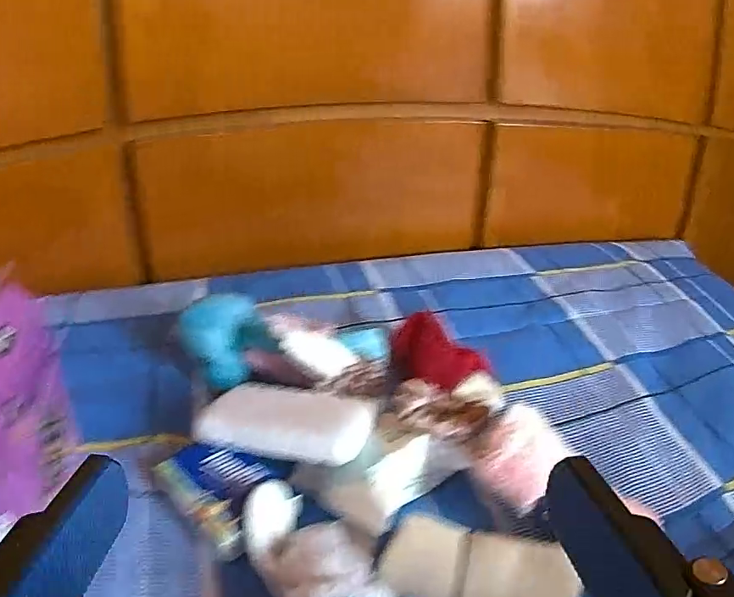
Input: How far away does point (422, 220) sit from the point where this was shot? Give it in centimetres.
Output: 58.8 centimetres
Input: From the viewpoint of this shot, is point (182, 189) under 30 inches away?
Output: yes
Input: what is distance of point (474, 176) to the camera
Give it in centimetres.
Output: 57.7 centimetres
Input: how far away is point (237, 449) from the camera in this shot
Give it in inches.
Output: 11.8 inches
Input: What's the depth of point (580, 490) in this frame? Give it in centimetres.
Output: 9.1 centimetres
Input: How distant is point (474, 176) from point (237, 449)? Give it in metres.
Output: 0.413 metres
